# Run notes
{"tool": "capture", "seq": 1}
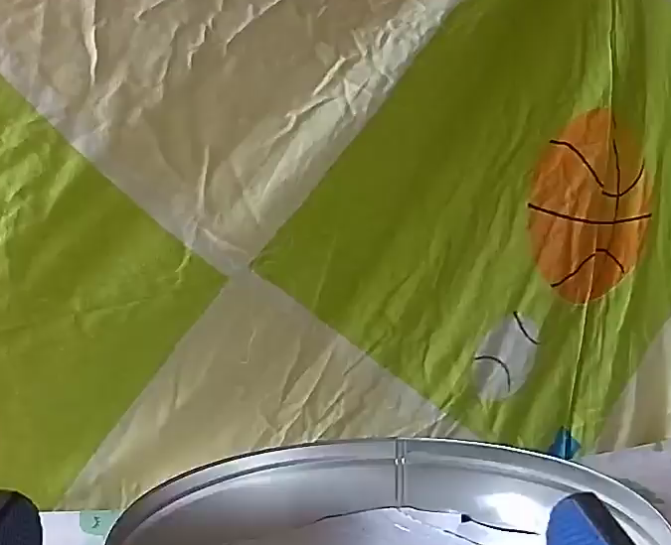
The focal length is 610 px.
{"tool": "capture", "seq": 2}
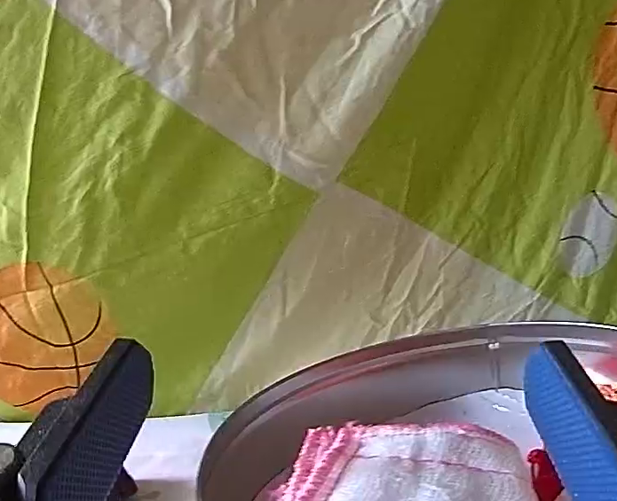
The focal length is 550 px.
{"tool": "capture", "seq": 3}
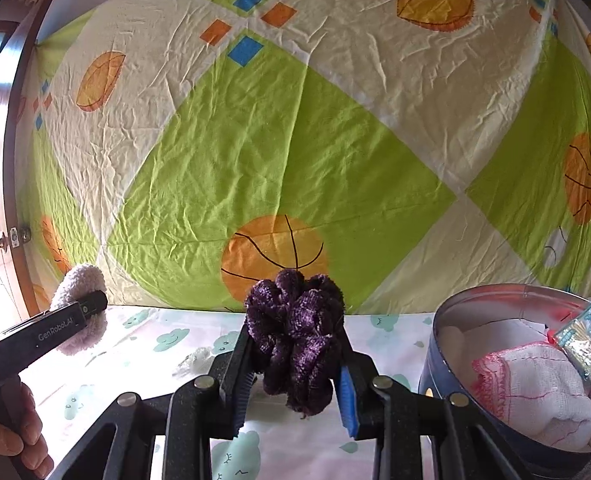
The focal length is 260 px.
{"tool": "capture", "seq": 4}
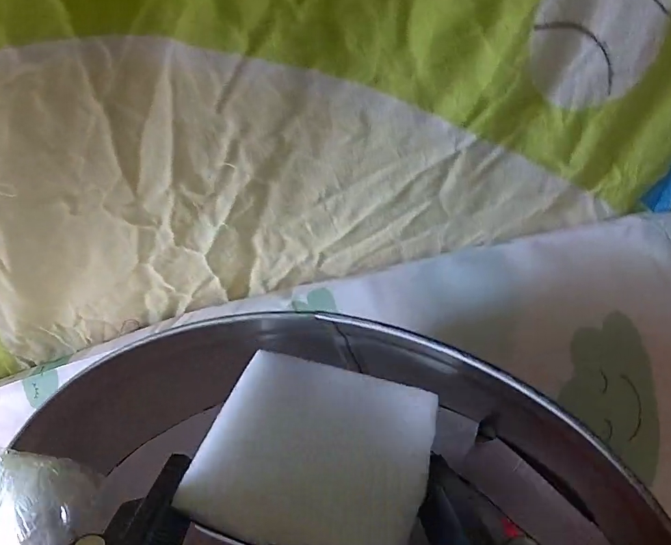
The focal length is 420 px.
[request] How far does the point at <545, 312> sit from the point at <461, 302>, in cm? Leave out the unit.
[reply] 3.6
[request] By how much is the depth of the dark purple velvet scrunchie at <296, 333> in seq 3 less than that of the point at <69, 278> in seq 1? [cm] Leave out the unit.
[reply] 26.4
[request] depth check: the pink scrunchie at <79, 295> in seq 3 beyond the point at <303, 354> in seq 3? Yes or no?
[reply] Yes
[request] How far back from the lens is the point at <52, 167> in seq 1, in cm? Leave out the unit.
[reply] 35.1
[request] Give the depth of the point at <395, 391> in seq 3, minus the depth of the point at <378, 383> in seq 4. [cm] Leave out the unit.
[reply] -4.8
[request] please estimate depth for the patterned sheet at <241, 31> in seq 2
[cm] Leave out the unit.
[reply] 36.0
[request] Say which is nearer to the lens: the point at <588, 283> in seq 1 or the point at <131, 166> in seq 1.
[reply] point at <131, 166> in seq 1
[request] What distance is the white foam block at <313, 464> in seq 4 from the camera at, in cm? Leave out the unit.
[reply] 9.3
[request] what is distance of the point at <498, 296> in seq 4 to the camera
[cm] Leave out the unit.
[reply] 16.9
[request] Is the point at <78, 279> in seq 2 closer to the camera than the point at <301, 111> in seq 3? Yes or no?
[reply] No
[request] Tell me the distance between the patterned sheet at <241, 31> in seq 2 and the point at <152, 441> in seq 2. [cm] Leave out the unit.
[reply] 32.1
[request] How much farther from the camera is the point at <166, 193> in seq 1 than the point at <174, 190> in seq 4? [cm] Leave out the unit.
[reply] 22.5
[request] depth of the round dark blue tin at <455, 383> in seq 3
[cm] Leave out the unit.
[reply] 12.7
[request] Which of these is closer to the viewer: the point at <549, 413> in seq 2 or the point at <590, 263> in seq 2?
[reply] point at <549, 413> in seq 2
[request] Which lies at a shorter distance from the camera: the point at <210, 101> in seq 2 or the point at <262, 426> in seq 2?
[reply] point at <262, 426> in seq 2
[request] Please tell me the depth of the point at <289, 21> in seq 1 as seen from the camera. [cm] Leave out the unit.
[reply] 39.4
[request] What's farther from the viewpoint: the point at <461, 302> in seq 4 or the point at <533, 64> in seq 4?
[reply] point at <461, 302> in seq 4
